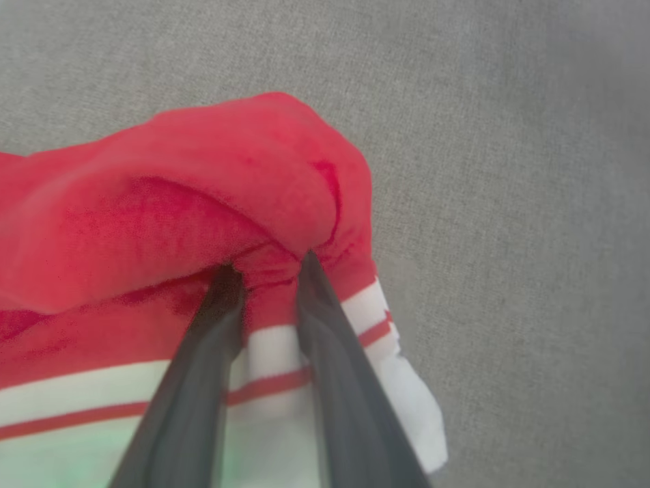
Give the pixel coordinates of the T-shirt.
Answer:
(155, 175)

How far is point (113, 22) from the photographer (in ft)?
0.61

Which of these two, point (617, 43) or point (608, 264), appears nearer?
point (608, 264)

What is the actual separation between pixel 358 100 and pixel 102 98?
0.15 metres

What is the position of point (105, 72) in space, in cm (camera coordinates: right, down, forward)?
(-12.9, -10.2, 17.8)

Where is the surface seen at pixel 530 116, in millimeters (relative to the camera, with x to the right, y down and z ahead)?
(118, -74, 203)

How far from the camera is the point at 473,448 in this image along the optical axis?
156 mm

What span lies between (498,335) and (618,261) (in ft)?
0.29

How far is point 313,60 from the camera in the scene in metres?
0.19

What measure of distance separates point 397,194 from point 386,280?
45 mm

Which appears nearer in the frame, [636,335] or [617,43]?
[636,335]

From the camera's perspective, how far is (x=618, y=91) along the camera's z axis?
8.74 inches

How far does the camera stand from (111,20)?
7.40 inches

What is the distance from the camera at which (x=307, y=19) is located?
0.20m

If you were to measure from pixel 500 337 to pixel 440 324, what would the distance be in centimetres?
3.0

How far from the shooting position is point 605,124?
214 mm

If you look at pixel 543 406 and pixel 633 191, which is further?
pixel 633 191

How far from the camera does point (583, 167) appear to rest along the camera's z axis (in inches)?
7.98
